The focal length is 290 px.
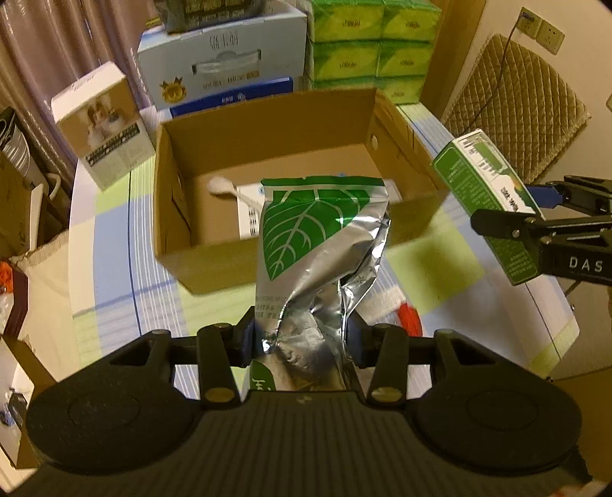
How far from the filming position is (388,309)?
32.3 centimetres

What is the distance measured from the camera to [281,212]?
5.35 inches

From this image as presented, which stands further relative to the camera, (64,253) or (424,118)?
(64,253)

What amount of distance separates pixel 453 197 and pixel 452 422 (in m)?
0.49

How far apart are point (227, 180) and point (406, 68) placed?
0.42 metres

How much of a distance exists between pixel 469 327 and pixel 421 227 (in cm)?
16.4

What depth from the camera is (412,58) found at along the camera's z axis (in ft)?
1.47

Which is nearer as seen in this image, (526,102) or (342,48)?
(342,48)

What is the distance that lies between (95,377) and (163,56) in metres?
0.44

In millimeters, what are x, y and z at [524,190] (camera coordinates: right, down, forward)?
(170, -42, 169)

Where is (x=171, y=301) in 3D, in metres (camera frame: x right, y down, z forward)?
(-0.180, 0.077, 0.354)

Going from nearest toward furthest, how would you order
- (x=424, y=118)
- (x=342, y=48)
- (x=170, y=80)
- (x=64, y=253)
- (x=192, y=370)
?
1. (x=192, y=370)
2. (x=170, y=80)
3. (x=342, y=48)
4. (x=424, y=118)
5. (x=64, y=253)

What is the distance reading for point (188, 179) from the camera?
0.44m

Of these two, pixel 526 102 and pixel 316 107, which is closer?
pixel 316 107

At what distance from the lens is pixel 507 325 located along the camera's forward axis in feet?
1.13

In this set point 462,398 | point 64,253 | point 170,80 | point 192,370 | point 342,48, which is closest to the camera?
point 462,398

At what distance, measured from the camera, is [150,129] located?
0.51 m

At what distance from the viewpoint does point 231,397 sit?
60 millimetres

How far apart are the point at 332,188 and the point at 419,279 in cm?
29.6

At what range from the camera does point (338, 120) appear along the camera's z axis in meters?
0.43

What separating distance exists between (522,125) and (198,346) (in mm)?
997

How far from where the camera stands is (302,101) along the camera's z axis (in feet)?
1.23

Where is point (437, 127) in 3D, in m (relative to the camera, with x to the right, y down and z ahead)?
(0.294, -0.259, 0.541)
